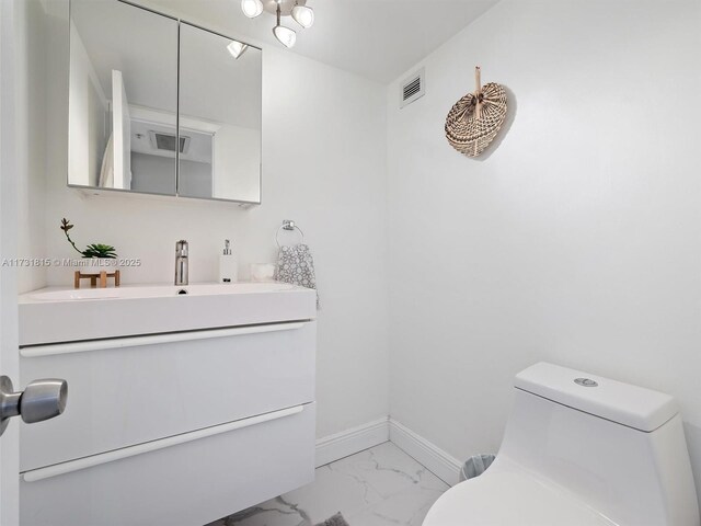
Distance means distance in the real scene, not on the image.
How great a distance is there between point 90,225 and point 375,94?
1671 millimetres

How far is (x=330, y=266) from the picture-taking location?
1.85 m

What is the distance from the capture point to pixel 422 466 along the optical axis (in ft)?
5.76

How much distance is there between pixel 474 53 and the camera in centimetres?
153

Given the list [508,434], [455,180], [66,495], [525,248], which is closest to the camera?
[66,495]

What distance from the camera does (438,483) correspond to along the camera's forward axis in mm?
1623

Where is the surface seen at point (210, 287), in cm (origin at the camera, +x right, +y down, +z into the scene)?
(-58, 10, 136)

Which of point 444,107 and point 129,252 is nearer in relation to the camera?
point 129,252

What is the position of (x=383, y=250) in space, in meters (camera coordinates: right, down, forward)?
(0.21, -0.08, 2.06)

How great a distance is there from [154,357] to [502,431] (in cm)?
138

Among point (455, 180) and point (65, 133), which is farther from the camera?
point (455, 180)

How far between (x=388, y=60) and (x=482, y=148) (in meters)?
0.82

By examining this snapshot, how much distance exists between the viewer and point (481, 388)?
4.91 ft

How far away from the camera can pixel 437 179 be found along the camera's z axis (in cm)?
172

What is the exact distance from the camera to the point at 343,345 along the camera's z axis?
1882 millimetres

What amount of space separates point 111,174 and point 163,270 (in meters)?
0.42

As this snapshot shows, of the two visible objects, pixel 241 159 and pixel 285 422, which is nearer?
pixel 285 422

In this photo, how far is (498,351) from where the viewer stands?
143cm

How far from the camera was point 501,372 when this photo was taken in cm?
142

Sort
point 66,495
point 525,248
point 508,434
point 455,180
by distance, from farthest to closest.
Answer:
point 455,180 > point 525,248 > point 508,434 > point 66,495

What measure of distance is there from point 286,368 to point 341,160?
3.98ft

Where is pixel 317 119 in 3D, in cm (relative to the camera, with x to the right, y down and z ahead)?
(-19, -80, 182)

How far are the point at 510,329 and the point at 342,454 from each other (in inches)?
46.1
